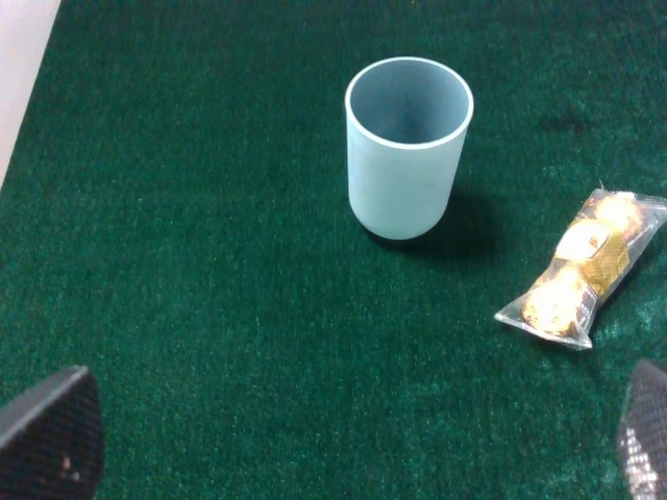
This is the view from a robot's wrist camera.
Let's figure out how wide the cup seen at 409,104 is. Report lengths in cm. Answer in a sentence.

From the image, the width of the cup seen at 409,104 is estimated at 6.6 cm.

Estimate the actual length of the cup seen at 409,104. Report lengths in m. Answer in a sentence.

The longest side of the cup seen at 409,104 is approximately 0.113 m.

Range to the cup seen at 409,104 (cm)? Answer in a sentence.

The depth of the cup seen at 409,104 is 40.0 cm.

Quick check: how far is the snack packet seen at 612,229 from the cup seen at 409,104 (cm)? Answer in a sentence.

The real-world distance between the snack packet seen at 612,229 and the cup seen at 409,104 is approximately 14.9 cm.

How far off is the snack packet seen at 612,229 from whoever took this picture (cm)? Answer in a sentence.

The depth of the snack packet seen at 612,229 is 39.8 cm.

